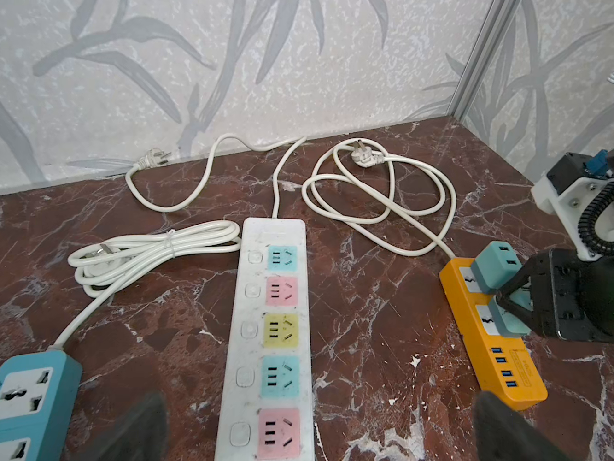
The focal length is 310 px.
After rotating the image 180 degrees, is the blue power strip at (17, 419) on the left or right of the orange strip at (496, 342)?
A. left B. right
B
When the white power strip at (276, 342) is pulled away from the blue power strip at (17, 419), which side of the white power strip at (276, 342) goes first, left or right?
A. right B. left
A
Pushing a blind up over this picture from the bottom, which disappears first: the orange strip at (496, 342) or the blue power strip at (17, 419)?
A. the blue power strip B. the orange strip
A
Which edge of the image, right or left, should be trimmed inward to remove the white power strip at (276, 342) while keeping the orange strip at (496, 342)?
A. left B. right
A
